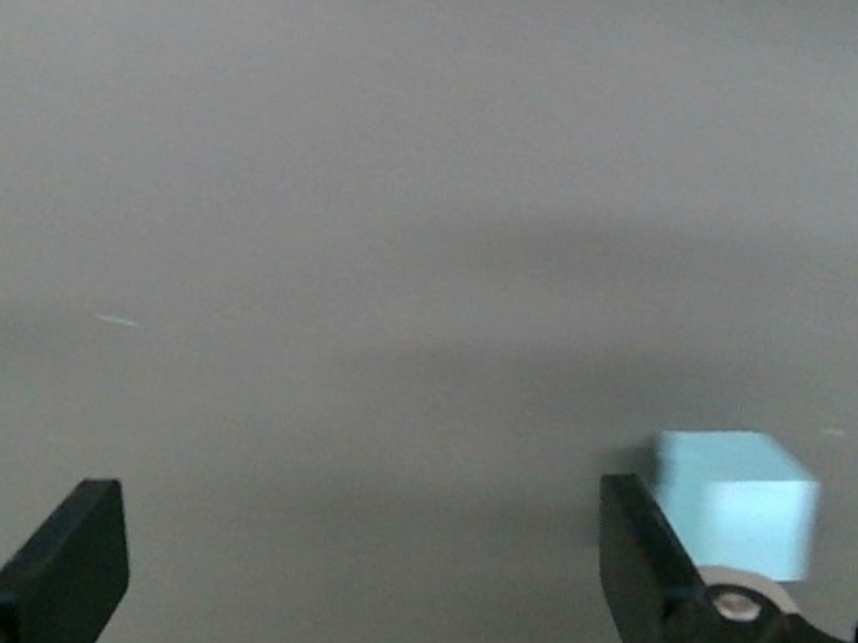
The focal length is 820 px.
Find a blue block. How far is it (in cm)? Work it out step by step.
Pixel: (743, 499)
Opposite edges: (721, 567), (741, 431)
Span in the image = sqrt((741 - 721)^2 + (567 - 431)^2) = 137 px
Actual span ≈ 7.9 cm
Depth = focal length * actual span / span in the image = 820 * 7.9 / 137 = 47.3 cm
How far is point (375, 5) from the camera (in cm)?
42.5
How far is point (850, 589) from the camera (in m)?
0.52
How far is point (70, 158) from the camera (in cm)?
42.7
